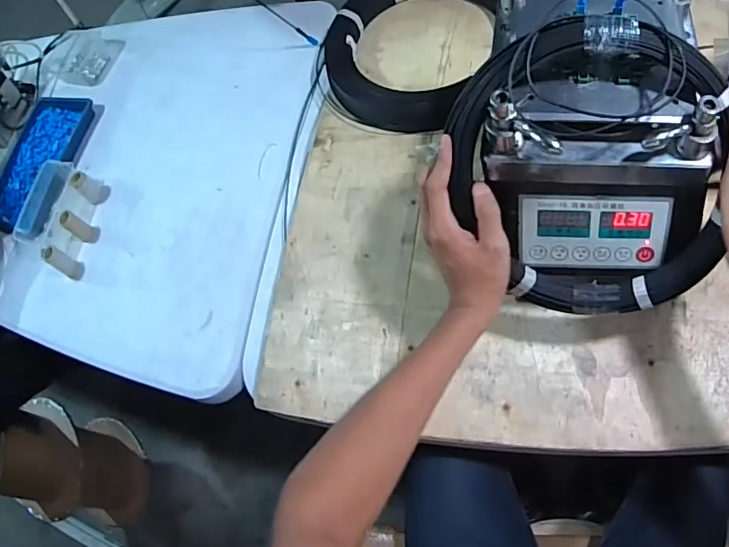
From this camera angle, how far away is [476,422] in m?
0.626

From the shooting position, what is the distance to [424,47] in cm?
83.6

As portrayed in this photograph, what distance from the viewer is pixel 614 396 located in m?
0.590

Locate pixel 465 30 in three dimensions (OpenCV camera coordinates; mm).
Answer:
(154, -394, 828)

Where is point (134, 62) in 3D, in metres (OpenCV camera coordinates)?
(-0.547, -0.429, 1.111)

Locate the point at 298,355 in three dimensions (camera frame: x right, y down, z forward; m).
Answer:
(-0.089, 0.108, 0.721)

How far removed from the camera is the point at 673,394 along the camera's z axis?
1.858 ft

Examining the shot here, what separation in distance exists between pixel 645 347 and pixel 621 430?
0.348 ft

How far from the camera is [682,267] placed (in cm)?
47.4

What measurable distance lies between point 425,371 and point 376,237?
0.974 feet

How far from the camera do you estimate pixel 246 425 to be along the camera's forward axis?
1695 millimetres

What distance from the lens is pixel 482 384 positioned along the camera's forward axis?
64.3cm

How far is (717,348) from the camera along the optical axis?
562 millimetres

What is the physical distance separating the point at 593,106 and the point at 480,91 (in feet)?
0.330

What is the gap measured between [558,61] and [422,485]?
0.536 meters

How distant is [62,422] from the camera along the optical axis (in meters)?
1.405
